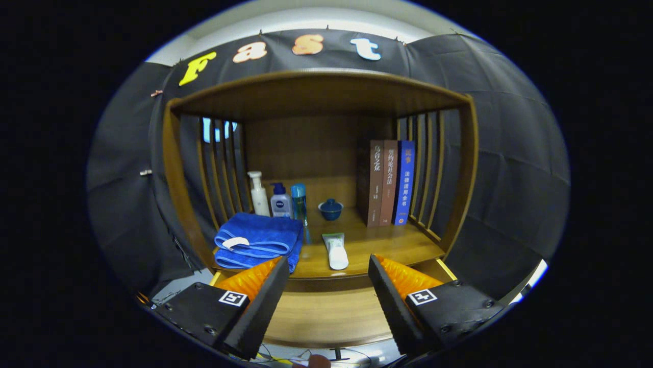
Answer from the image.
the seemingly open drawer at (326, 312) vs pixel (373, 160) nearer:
The seemingly open drawer at (326, 312)
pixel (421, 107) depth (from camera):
0.303 m
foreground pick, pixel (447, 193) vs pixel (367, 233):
Pixel (367, 233)
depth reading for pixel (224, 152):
0.369 m
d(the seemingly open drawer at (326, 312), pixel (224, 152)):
0.511 m
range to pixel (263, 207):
0.443 m
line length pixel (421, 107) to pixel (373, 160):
0.198 m
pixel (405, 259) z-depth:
0.302 m
